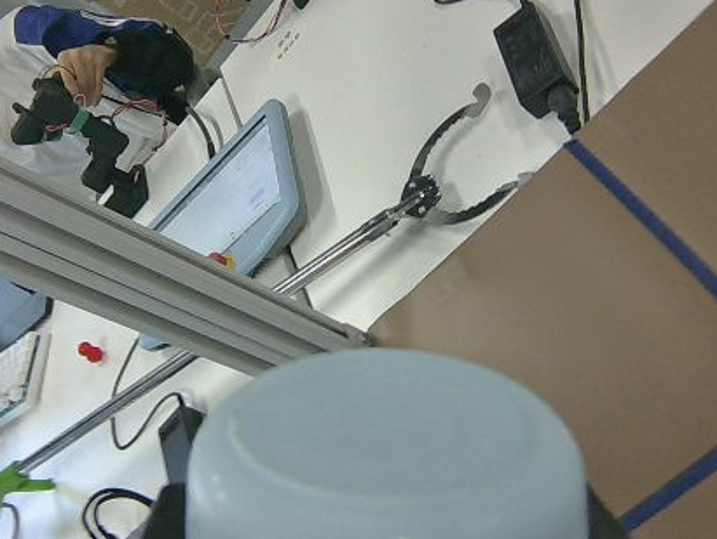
### Farther one, the spot at (505, 6) or the spot at (618, 44)?
the spot at (505, 6)

### Give me the direct distance from the spot at (297, 314) to the spot at (454, 128).
approx. 29.7 centimeters

### If you stretched a string from the spot at (505, 6) straight to the spot at (360, 173), how long would it be?
approx. 22.5 centimeters

### I'd like the distance from the camera to the spot at (297, 314).
approx. 59.4 centimeters

### So how far away from us is the spot at (360, 173) in this picture?
approx. 87.1 centimeters

### I'd like to know which is nearer the camera: the spot at (466, 445) or the spot at (454, 128).
the spot at (466, 445)

### For the log: distance between the spot at (618, 44) and the spot at (208, 297)?
approx. 41.1 centimeters

